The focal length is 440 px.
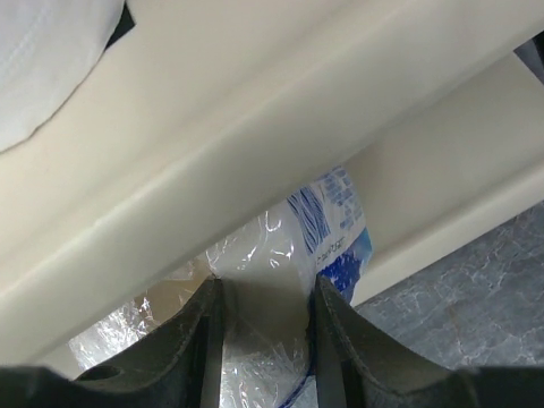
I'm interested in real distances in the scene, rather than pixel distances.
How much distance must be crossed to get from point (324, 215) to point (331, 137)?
0.219ft

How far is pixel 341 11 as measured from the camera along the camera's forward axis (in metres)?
0.086

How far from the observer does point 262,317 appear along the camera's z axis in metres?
0.137

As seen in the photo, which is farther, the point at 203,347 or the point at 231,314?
the point at 231,314

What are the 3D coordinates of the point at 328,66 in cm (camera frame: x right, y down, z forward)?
(1.1, -2.6, 8.4)

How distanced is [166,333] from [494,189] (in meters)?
0.224

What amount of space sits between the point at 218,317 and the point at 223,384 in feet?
0.058

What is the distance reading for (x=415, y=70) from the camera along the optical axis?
0.084 metres

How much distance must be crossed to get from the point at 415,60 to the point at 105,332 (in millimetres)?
135

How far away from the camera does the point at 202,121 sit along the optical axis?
3.63 inches

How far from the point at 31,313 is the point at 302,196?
8.4 cm

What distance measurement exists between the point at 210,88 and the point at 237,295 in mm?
68

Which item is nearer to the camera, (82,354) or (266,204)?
(266,204)

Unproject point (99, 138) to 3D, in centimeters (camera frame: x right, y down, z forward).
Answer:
(-4.0, -1.5, 10.4)

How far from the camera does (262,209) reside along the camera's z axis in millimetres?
97

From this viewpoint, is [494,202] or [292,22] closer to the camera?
[292,22]

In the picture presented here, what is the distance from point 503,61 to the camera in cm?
27.3

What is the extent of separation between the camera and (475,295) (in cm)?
27.0

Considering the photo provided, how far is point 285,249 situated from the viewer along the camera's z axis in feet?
0.435

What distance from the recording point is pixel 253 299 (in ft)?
0.449

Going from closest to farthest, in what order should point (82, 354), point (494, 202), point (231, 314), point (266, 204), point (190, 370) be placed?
point (190, 370)
point (266, 204)
point (231, 314)
point (82, 354)
point (494, 202)

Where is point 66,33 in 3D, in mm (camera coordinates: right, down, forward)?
(-47, -39, 103)

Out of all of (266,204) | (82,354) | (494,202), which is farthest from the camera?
(494,202)
